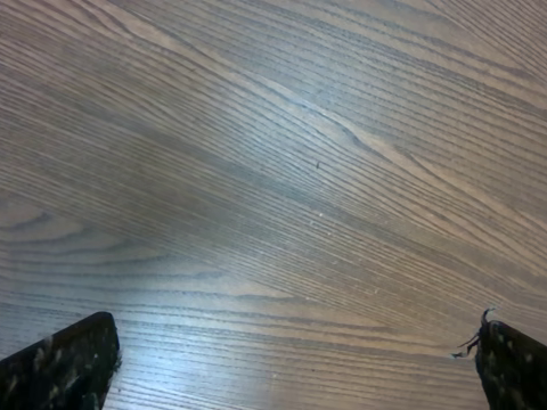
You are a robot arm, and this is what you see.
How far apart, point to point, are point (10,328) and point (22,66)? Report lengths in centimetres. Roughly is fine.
20 cm.

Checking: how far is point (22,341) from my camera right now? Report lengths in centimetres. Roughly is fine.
31 cm.

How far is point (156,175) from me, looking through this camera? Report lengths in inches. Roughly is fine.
12 in.

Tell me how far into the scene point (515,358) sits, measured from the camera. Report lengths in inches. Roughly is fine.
3 in.

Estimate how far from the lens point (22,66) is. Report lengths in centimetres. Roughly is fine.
28 cm.

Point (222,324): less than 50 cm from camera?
Yes.

